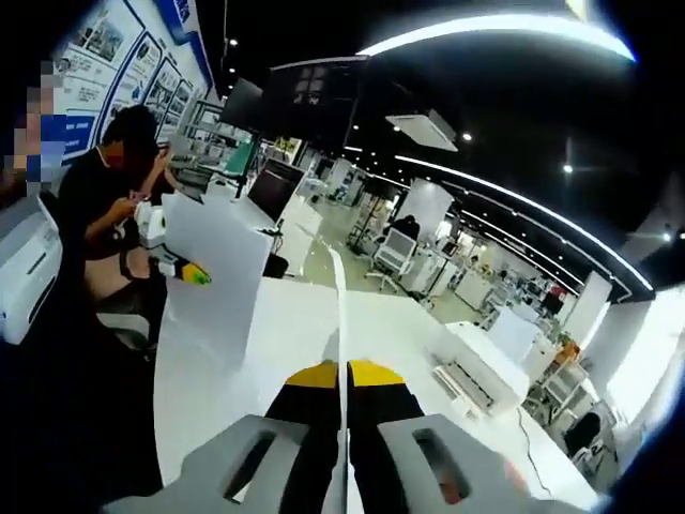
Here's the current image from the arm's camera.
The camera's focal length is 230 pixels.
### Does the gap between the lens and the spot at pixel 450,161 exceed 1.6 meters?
yep

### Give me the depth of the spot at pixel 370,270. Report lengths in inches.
about 158.4 inches

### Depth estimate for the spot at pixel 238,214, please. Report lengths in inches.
about 31.0 inches

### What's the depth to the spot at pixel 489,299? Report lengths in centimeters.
about 452.0 centimeters

